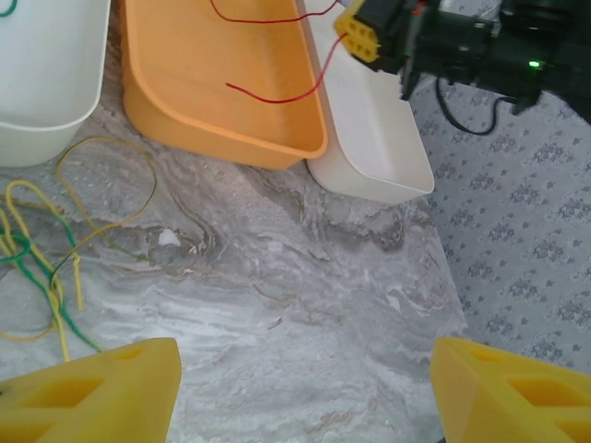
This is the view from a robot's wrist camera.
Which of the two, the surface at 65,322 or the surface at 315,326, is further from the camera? The surface at 315,326.
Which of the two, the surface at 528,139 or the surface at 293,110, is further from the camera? The surface at 528,139.
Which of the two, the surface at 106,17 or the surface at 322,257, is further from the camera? The surface at 322,257.
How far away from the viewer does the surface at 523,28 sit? 11.9 inches.
